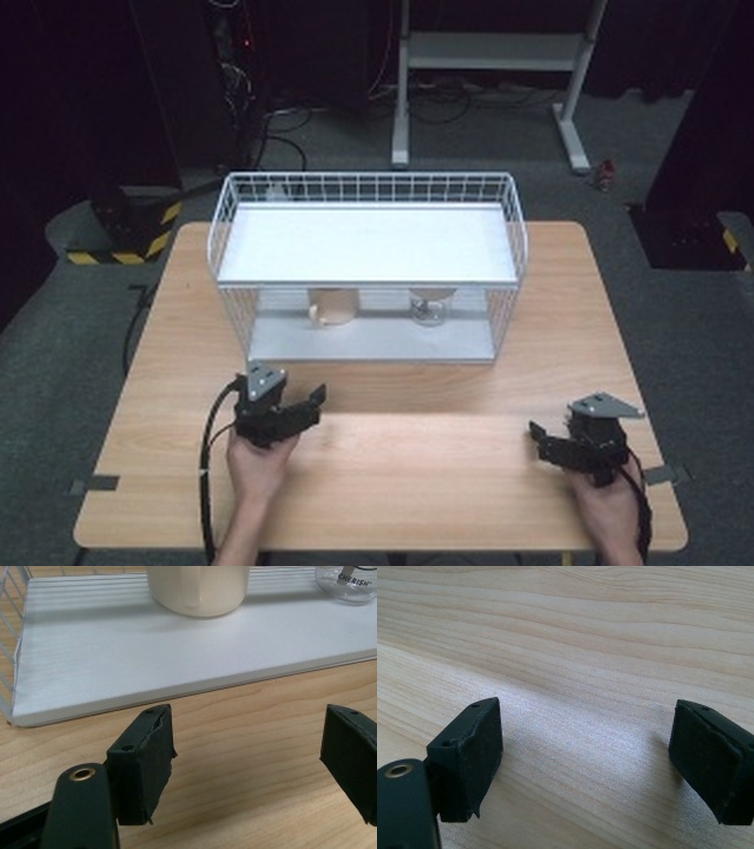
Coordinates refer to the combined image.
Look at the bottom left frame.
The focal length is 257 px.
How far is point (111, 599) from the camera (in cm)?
21.1
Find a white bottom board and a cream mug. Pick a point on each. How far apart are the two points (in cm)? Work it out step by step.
White bottom board: at (151, 654), depth ~ 17.7 cm
Cream mug: at (200, 590), depth ~ 18.8 cm
Gap in the image plane ~ 6.0 cm
Depth gap = 18.8 - 17.7 = 1.1 cm
Total distance = sqrt(gap in the image plane**2 + depth gap**2) = sqrt(6.0**2 + 1.1**2) = 6.1 cm
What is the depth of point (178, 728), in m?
0.162
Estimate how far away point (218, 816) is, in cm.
13.2
